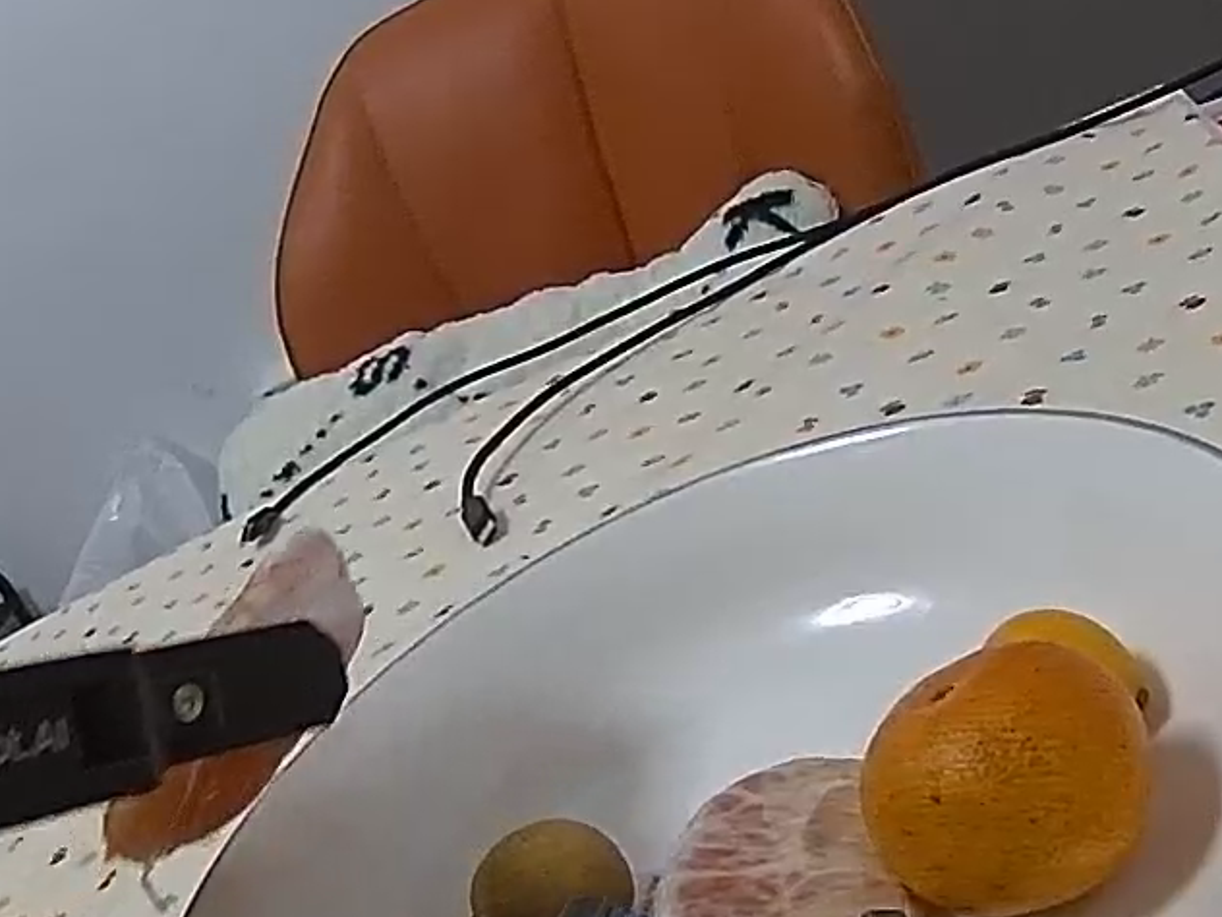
Question: the small orange near (1004, 784), width
[centimeters] Round it. Write numbers in words.
Answer: Four centimetres

Question: From where this photo was taken, how far away is the white plate, in centimeters? Round it. Write numbers in words.
Answer: Twenty-nine centimetres

Question: Let me know the depth of the small orange near (1004, 784). [centimeters] Round it. Write numbers in words.
Answer: Nineteen centimetres

